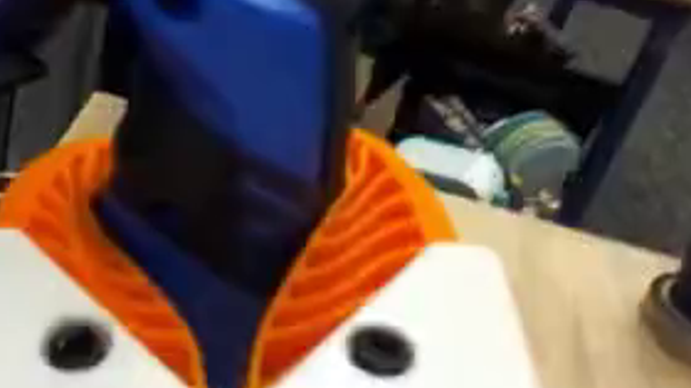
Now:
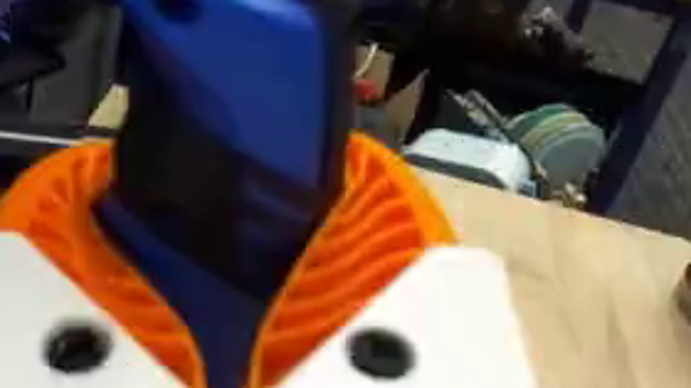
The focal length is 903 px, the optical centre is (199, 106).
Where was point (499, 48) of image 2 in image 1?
[483, 47]
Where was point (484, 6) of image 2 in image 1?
[469, 3]
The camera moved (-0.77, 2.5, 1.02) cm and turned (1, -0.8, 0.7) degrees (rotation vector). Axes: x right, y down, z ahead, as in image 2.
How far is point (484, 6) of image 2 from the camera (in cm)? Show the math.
Match in image 1: (469, 3)
Lens distortion: small
Without the rotation = (469, 3) rotated by (-1, 0.8, -0.7) degrees = (481, 15)
Disparity in y = 15 - 6 = 9 px, too small to triangulate
Depth by eye ~ 251.9 cm
